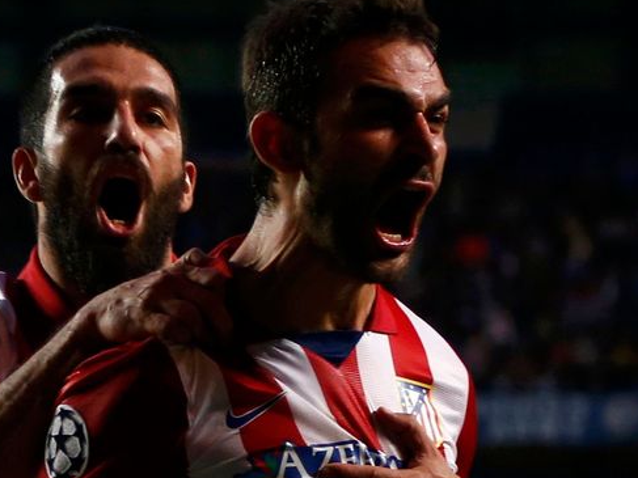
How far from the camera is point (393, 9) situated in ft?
8.67

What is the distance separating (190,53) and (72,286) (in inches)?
845

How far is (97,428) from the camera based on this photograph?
8.01ft

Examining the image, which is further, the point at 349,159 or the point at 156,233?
the point at 156,233

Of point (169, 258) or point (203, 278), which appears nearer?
point (203, 278)

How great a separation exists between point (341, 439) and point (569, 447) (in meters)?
14.8

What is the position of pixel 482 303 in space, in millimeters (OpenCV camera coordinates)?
(1860, 729, 17561)

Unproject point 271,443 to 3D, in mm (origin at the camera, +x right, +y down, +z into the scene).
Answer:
(-77, 332, 2505)

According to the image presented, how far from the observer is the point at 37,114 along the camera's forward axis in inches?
144

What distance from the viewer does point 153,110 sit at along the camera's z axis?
3.58m

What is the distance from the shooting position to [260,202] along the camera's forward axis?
278 centimetres

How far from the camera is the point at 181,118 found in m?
3.69

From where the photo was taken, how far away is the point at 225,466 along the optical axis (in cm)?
247

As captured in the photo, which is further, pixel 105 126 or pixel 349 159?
pixel 105 126

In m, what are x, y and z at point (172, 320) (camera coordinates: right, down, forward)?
(-0.24, 0.13, 2.52)

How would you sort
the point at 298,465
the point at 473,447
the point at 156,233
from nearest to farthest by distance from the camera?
the point at 298,465
the point at 473,447
the point at 156,233

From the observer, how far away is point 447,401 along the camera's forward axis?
2.92 metres

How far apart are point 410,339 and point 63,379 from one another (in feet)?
2.13

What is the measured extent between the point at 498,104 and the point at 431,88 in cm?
2123

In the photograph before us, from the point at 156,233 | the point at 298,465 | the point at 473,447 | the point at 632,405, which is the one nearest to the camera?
the point at 298,465

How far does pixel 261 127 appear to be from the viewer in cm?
267

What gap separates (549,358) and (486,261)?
198 cm

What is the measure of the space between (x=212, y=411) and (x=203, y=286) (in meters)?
0.22
